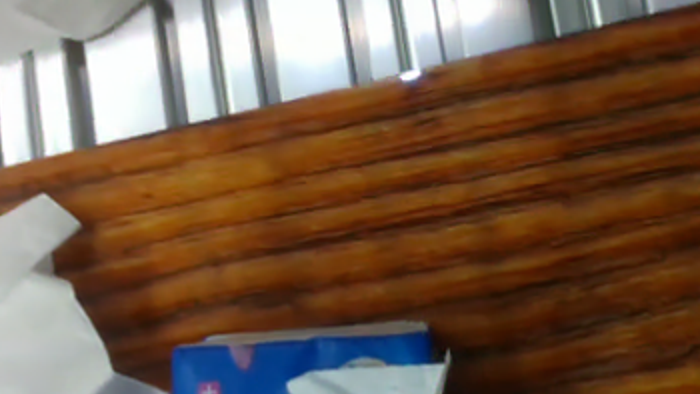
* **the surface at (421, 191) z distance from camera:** 14.6 inches
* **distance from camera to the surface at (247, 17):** 15.4 inches
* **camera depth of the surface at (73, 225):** 15.0 inches
